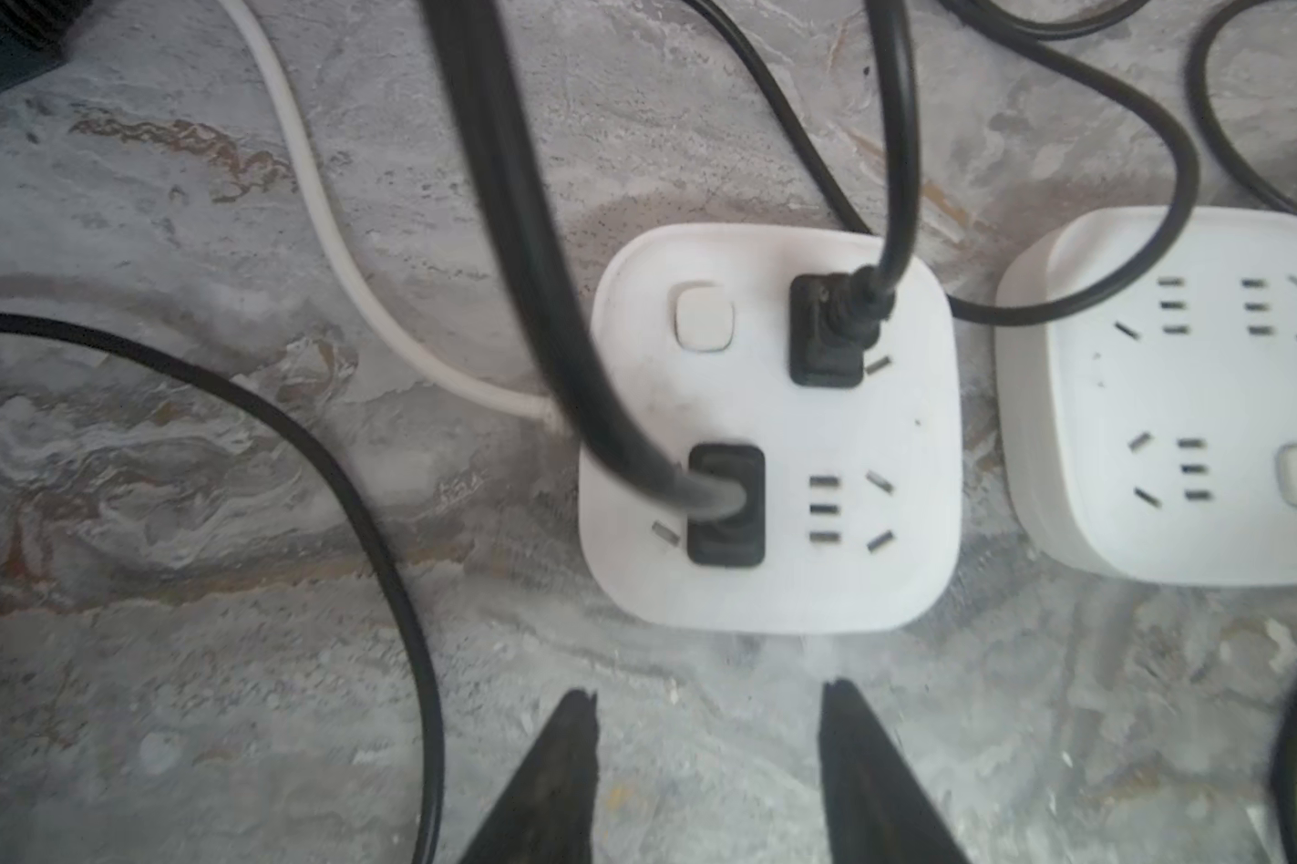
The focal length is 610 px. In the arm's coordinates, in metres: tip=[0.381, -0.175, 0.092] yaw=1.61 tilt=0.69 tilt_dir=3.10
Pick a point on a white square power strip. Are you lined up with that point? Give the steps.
White square power strip: at (1201, 452)
Spot straight below the gripper: (695, 643)
Error right in the image ≈ 0.131 m
Error up in the image ≈ 0.042 m
Image right, in the arm's axes = (cos(yaw), sin(yaw)) = (cos(1.61), sin(1.61)) = (-0.039, 0.999)
Image up, in the arm's axes = (-sin(yaw), cos(yaw)) = (-0.999, -0.039)
Move = error right * image right + error up * image up = 0.131 * (-0.039, 0.999) + 0.042 * (-0.999, -0.039) = (-0.047, 0.129) m
New position = tip + move = (0.381, -0.175) + (-0.047, 0.129) = (0.334, -0.046) m
Distance to move = sqrt((-0.047)^2 + 0.129^2) = 0.137 m
Lined up (within 0.02 m)? 0.137 >= 0.02, so no
